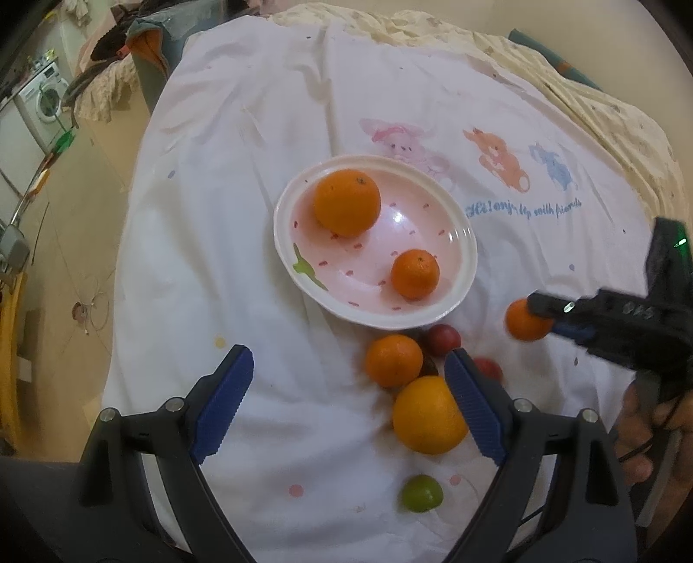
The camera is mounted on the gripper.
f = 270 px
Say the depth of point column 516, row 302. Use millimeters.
189

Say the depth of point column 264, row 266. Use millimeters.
220

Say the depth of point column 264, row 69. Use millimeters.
370

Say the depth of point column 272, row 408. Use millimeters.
172

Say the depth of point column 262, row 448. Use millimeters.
153

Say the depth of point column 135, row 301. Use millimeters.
182

